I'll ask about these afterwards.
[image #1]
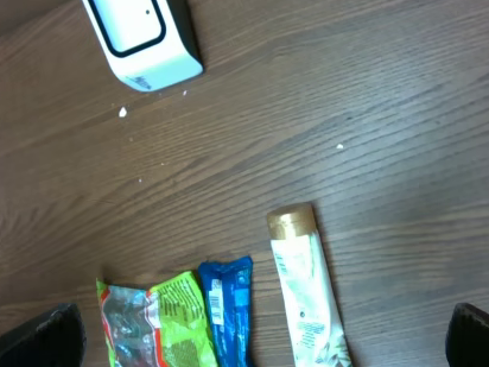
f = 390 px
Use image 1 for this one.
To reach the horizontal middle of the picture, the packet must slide right.
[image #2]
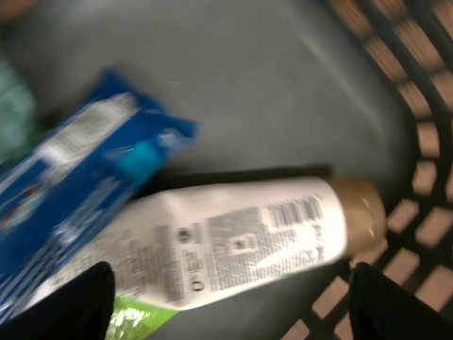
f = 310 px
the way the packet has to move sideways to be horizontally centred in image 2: right.
